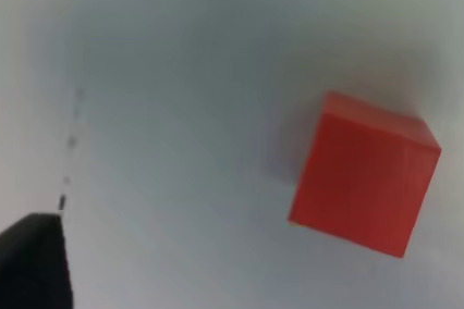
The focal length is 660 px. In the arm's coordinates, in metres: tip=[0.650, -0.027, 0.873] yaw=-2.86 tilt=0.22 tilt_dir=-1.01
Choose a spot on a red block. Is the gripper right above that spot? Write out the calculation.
Red block: at (373, 157)
Where the gripper would land: (332, 105)
Offset right in the picture ≈ 0.013 m
Offset up in the picture ≈ -0.015 m
Picture right, in the arm's axes = (cos(yaw), sin(yaw)) = (cos(-2.86), sin(-2.86)) = (-0.961, -0.278)
Picture up, in the arm's axes = (-sin(yaw), cos(yaw)) = (0.278, -0.961)
Move = offset right · picture right + offset up · picture up = 0.013 · (-0.961, -0.278) + (-0.015) · (0.278, -0.961) = (-0.017, 0.011) m
Target = tip + move = (0.650, -0.027) + (-0.017, 0.011) = (0.633, -0.016) m
Length of the move = √((-0.017)² + 0.011²) = 0.02025 m
Lined up (within 0.02 m)? 0.02025 ≥ 0.02, so no
